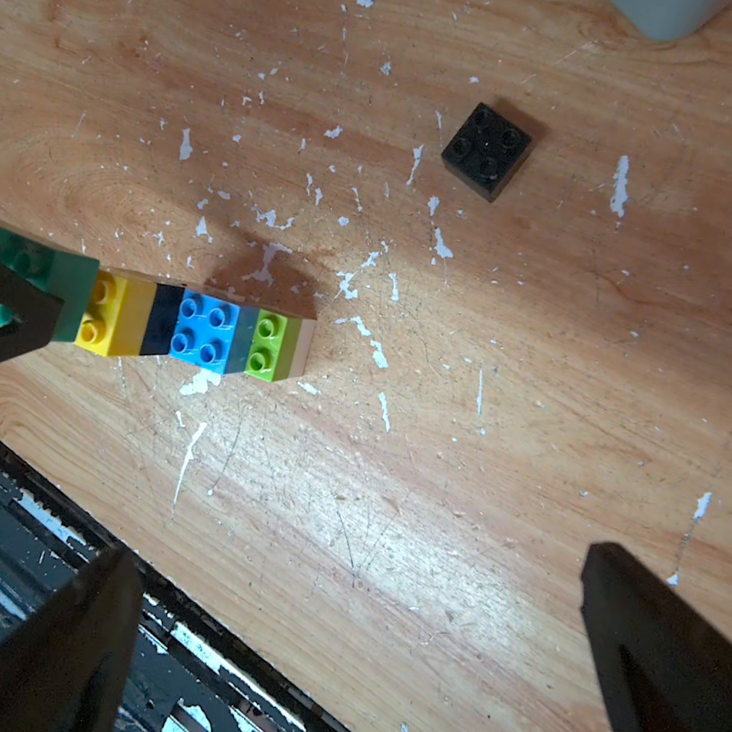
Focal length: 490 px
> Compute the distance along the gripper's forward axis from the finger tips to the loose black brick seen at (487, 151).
About 179 mm, forward only.
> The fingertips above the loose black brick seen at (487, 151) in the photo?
No.
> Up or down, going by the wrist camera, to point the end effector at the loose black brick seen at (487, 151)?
Direction: up.
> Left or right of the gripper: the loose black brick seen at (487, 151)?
Right for the loose black brick seen at (487, 151).
